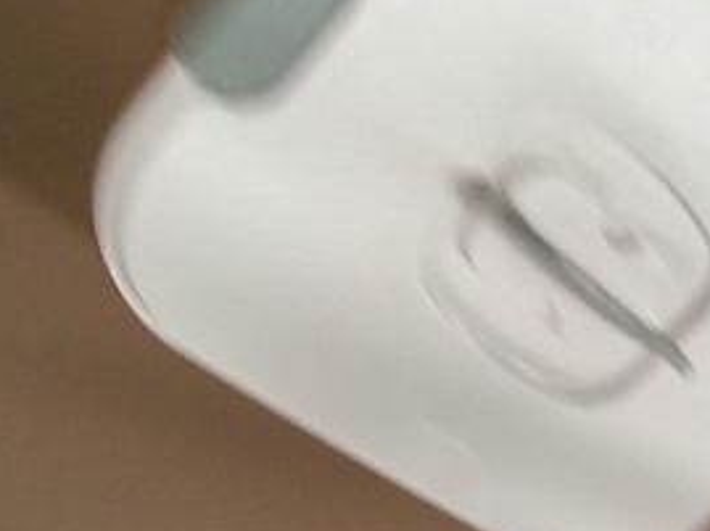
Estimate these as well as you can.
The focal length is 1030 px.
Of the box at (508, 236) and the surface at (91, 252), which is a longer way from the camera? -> surface at (91, 252)
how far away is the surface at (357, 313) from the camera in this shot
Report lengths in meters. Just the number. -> 0.390
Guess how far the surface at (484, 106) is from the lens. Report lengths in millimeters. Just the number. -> 361
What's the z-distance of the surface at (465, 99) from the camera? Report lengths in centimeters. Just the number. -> 35.9
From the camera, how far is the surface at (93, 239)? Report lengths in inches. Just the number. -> 20.6
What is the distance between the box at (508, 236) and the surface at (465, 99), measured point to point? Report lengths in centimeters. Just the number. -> 5.6
